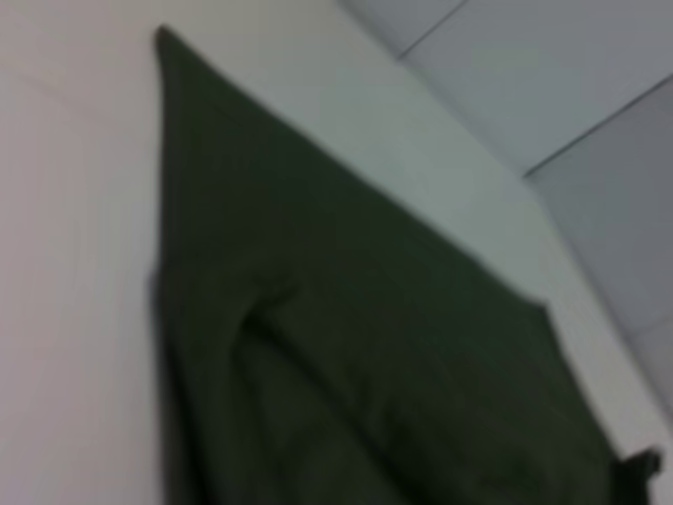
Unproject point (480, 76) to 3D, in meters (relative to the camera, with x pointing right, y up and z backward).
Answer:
(0.243, 0.292, -1.041)

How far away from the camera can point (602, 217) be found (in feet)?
3.607

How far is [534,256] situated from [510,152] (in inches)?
12.08

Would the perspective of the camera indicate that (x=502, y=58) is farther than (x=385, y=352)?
Yes

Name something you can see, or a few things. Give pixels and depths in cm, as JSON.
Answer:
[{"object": "shirt", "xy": [368, 346], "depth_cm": 39.7}]

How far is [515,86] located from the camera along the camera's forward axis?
3.498 ft

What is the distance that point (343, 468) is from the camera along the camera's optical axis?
0.305m

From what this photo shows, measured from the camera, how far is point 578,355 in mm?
783

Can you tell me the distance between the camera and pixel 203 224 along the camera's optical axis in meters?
0.339

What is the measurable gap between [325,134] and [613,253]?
68.8cm

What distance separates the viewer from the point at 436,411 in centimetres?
41.5

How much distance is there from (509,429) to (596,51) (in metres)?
0.774

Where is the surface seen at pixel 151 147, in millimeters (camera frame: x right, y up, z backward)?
(-96, 59, -348)

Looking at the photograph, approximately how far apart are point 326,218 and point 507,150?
0.793 metres

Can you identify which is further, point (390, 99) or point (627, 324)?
point (627, 324)

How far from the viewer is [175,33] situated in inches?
17.82

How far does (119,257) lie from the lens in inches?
10.94

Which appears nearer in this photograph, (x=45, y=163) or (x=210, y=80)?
(x=45, y=163)
